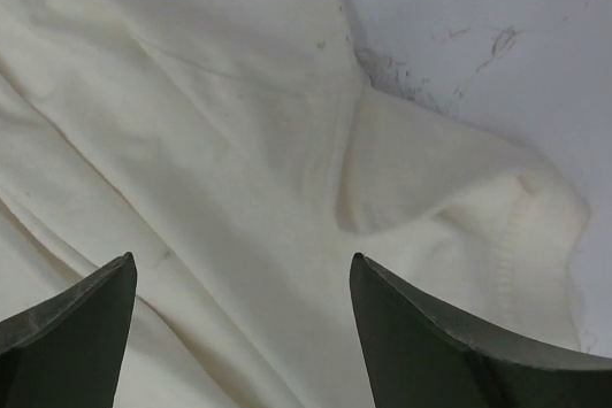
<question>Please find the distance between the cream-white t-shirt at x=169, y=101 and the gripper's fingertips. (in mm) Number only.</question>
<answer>120</answer>
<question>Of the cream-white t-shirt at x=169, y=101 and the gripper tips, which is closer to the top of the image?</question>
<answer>the cream-white t-shirt at x=169, y=101</answer>
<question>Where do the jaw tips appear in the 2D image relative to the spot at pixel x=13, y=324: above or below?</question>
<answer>above</answer>
